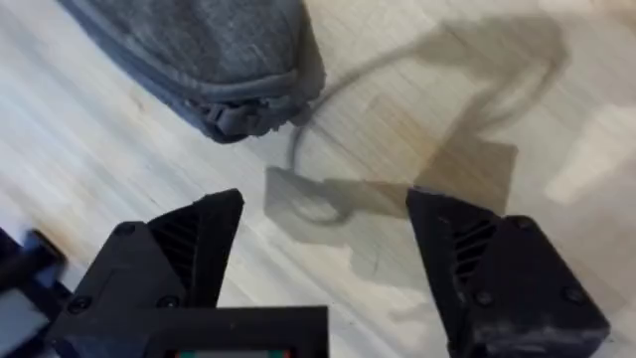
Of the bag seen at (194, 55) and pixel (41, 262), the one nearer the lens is the bag seen at (194, 55).
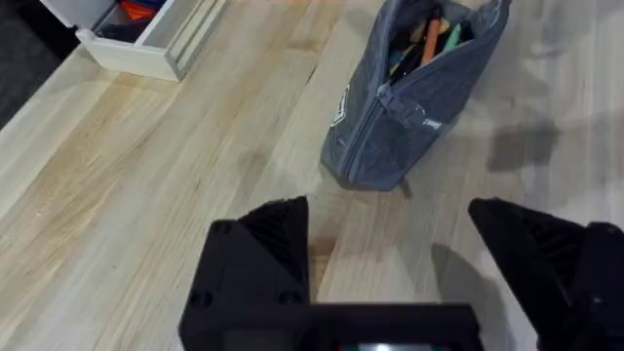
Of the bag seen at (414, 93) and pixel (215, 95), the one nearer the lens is the bag seen at (414, 93).
